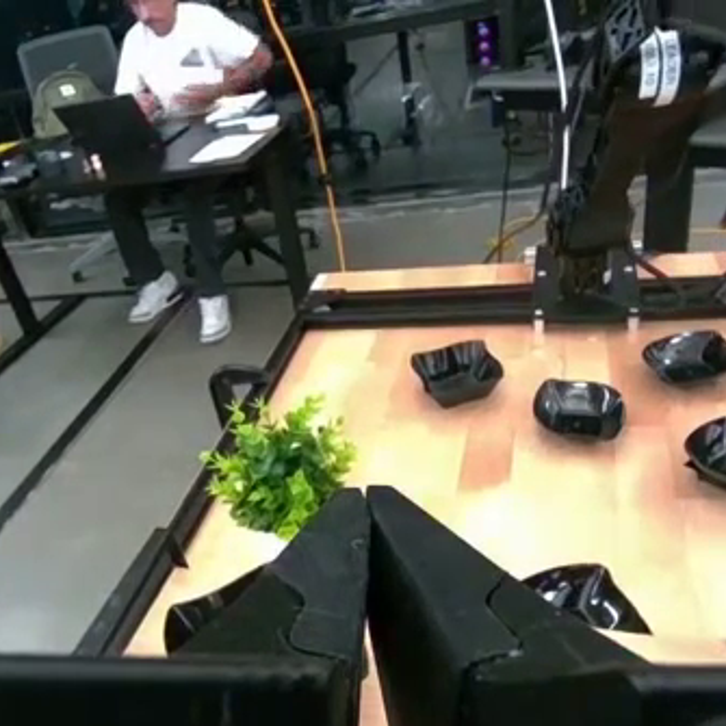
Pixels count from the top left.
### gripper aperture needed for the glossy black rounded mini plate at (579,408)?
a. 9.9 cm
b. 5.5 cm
b.

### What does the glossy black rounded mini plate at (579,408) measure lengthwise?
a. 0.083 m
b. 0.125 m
a.

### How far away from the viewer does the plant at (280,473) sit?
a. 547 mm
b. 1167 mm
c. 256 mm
a.

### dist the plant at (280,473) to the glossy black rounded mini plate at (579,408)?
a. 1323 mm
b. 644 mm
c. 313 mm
c.

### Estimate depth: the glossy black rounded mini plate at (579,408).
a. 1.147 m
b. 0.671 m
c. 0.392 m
b.

